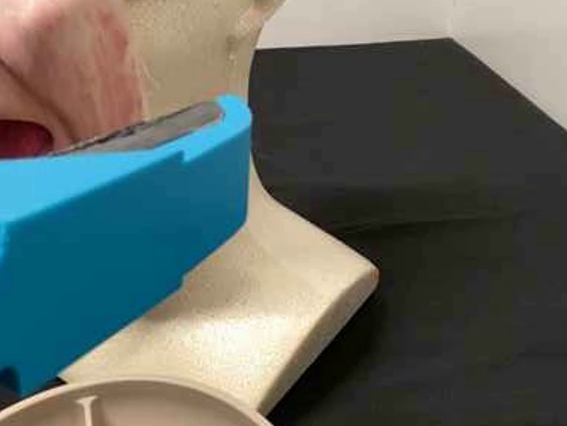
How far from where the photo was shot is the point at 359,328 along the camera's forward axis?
1.370 feet

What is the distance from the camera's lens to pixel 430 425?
1.153ft

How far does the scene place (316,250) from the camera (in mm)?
381

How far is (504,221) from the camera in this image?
0.516m

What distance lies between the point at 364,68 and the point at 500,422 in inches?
22.51

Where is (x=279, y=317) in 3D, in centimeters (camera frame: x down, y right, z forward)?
(5.6, -0.2, 34.3)

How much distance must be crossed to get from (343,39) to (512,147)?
0.390 meters

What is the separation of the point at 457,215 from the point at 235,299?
0.815 ft

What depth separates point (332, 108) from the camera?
2.389 ft

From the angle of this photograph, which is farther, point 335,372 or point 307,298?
point 335,372

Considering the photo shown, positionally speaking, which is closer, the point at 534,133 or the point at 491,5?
the point at 534,133

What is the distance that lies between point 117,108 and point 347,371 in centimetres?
21.2

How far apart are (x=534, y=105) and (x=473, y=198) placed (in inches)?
8.44

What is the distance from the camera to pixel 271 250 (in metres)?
0.363

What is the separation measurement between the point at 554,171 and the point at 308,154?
0.220m

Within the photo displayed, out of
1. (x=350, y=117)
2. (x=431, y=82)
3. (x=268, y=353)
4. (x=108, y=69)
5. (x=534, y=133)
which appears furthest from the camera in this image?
(x=431, y=82)

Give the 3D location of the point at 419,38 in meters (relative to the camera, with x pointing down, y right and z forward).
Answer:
(-0.252, 0.195, 0.933)

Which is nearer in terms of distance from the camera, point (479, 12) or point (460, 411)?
point (460, 411)

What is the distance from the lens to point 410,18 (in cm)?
92.1

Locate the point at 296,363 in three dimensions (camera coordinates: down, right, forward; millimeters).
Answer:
(82, 7, 347)

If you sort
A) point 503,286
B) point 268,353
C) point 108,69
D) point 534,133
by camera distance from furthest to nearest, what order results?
point 534,133 > point 503,286 > point 268,353 > point 108,69

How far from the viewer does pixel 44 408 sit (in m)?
0.307

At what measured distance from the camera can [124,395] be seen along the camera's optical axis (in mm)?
318
